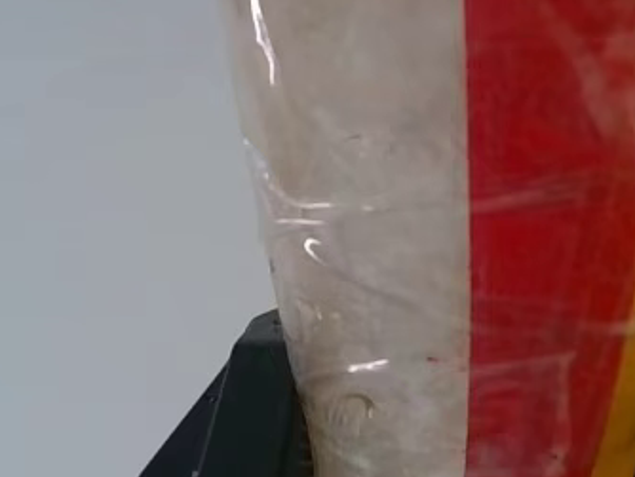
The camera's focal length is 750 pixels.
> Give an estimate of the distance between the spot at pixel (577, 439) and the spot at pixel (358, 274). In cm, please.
That's roughly 2.5 centimetres.
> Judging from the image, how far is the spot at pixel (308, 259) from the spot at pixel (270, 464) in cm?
Somewhere around 1.8 centimetres.
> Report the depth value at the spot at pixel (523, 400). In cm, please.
Estimated at 6.5 centimetres.
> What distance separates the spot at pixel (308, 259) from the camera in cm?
Maybe 6.6 centimetres.
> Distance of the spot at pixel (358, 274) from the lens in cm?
Its depth is about 6.4 centimetres.
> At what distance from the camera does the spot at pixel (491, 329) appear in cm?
6.3 centimetres or so.
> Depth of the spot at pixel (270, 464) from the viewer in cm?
Depth: 6.4 centimetres.
